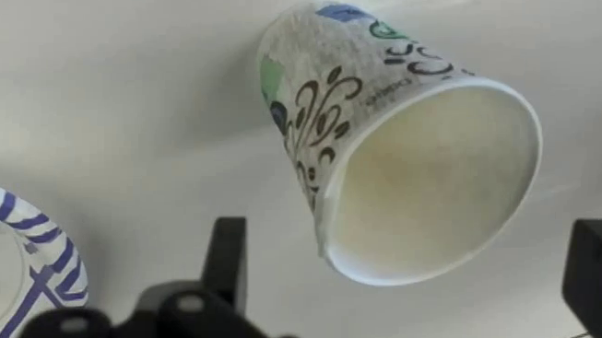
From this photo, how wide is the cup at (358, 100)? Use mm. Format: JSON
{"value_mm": 82}
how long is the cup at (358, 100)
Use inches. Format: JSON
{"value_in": 4.6}
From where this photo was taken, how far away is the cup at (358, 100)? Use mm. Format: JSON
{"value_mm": 227}
